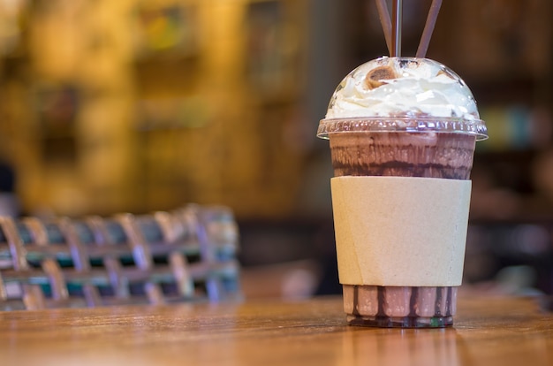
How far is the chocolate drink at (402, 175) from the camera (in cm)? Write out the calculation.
Edge pixels: (402, 57), (402, 326)
True size ≈ 15.6 cm
Size in the image = 326 - 57 = 269 px
Focal length ≈ 1430 px
Depth = focal length · true size / size in the image = 1430 · 15.6 / 269 = 82.9 cm
